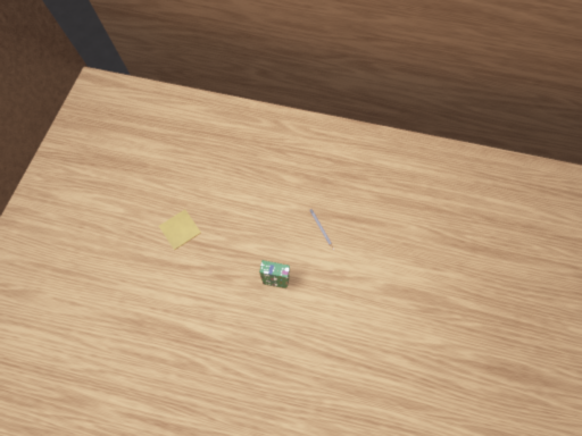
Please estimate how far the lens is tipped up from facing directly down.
Roughly 21°
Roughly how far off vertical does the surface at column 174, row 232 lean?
Roughly 90°
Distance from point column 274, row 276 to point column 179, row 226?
Roughly 11.9 inches
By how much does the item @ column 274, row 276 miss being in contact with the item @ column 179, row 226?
Roughly 7.4 inches
